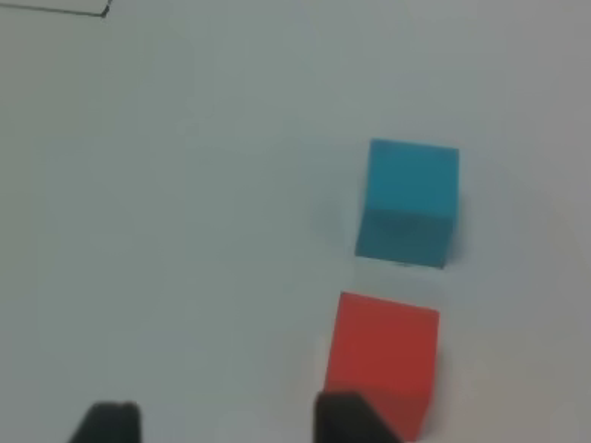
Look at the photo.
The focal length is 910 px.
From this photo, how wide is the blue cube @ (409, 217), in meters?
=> Around 0.040 m, I'd say.
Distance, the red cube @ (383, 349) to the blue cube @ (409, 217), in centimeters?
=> About 7.3 cm.
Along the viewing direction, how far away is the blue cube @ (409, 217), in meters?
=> The blue cube @ (409, 217) sits about 0.401 m away.
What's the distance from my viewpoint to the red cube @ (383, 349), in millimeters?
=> Around 354 mm.
